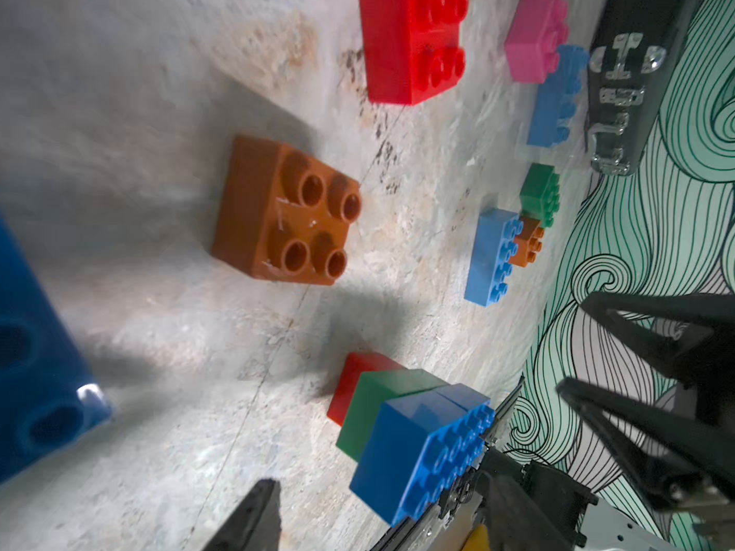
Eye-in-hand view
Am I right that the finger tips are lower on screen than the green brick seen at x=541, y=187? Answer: yes
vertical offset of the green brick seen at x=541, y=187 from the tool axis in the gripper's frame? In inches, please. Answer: 1.1 in up
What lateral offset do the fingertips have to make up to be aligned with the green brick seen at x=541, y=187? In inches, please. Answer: 5.6 in to the right
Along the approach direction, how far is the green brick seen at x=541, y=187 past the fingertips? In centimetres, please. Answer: around 25.8 cm
